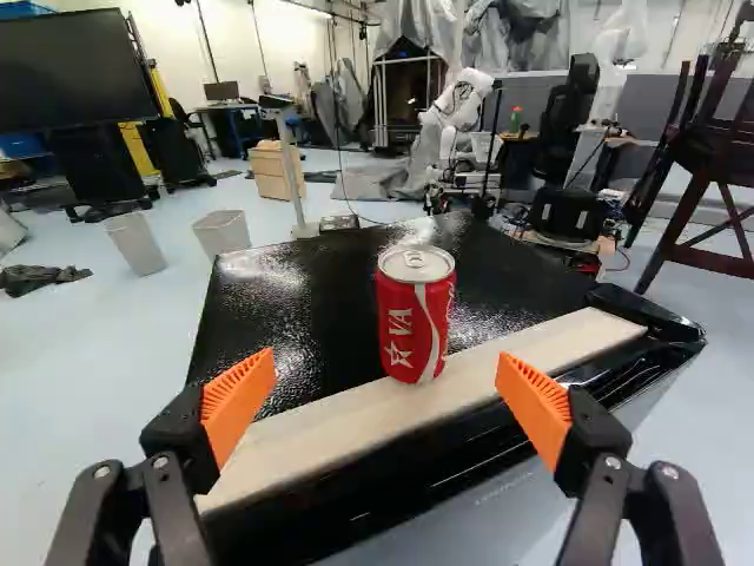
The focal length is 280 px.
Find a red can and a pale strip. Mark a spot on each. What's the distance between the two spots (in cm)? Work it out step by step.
Red can: pixel (415, 276), depth ~ 18.7 cm
Pale strip: pixel (304, 441), depth ~ 20.6 cm
Difference in the image plane ~ 14.4 cm
Depth difference = 20.6 - 18.7 = 1.9 cm
Total distance = sqrt(difference in the image plane**2 + depth difference**2) = sqrt(14.4**2 + 1.9**2) = 14.5 cm
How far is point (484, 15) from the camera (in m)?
2.76
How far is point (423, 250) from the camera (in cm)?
21.4
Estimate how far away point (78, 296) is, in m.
1.81
